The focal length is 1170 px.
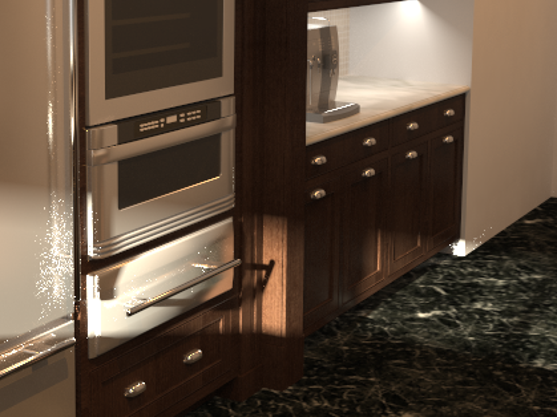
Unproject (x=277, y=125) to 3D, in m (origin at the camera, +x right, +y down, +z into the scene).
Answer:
(0.00, -0.30, 4.24)

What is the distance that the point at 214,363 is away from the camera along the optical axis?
13.8ft

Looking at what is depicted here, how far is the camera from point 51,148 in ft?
10.9

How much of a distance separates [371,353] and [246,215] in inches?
37.2

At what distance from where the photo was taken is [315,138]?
4.55 meters

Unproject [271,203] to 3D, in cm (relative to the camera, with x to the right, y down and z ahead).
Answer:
(-2, -2, 432)

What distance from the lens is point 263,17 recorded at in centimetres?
416

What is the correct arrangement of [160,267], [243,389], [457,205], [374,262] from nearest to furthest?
[160,267], [243,389], [374,262], [457,205]

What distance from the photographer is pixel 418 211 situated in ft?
18.5

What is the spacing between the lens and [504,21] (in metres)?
6.28

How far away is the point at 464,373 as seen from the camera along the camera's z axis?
181 inches

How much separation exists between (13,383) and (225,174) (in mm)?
1070

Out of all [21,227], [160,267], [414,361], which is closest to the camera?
[21,227]

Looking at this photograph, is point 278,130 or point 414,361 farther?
point 414,361

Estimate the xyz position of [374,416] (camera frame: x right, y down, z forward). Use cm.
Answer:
(34, 73, 424)

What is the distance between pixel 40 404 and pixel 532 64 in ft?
13.9

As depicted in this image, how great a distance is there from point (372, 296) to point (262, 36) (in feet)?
5.80

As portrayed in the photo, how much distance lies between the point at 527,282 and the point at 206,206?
2.31 meters

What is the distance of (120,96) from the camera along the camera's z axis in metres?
3.52

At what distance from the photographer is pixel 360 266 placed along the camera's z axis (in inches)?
202

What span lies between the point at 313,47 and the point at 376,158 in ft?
1.93

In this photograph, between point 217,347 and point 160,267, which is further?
point 217,347
